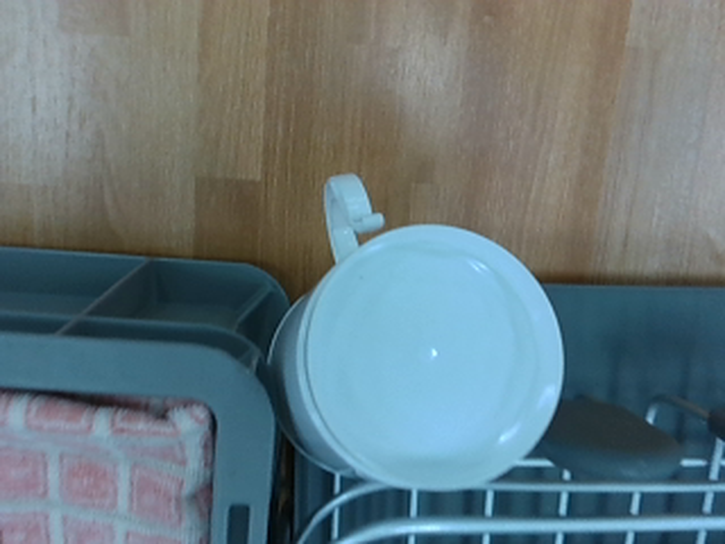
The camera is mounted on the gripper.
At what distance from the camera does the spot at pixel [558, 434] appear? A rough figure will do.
20 centimeters

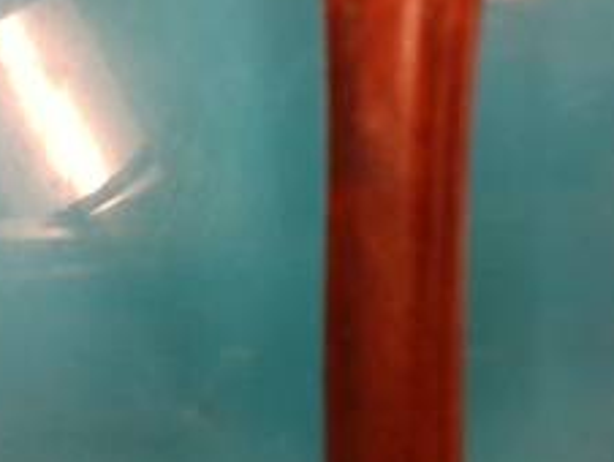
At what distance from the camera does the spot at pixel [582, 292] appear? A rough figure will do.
8 centimeters

